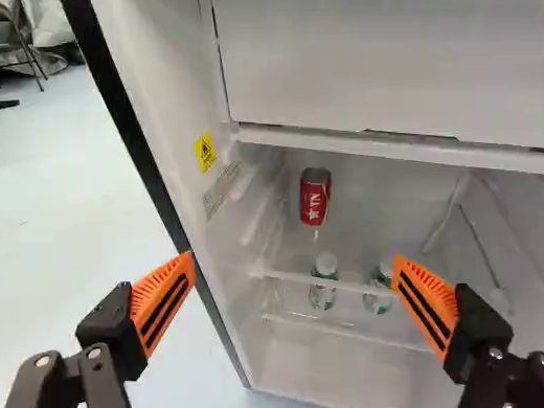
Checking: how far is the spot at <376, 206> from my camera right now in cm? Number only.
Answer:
57.7
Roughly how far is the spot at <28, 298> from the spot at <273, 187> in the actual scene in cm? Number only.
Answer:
90.6
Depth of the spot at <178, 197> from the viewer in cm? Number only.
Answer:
22.1
